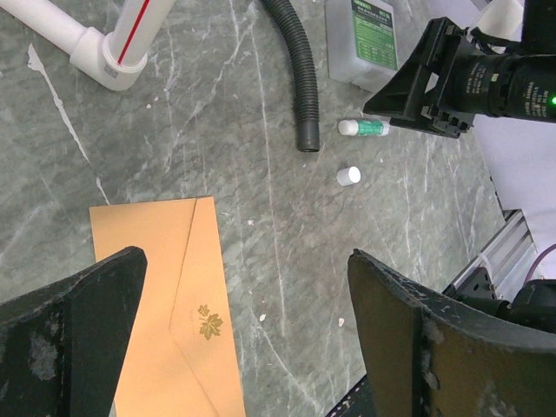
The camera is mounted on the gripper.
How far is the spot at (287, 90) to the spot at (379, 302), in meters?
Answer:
About 0.359 meters.
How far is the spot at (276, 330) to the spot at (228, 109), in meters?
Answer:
About 0.231 meters.
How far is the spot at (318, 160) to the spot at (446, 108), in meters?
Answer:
About 0.143 meters.
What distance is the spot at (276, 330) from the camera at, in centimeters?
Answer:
About 38.0 centimeters.
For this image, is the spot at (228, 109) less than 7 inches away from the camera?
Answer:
No.
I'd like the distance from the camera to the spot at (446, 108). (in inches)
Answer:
About 15.5 inches.
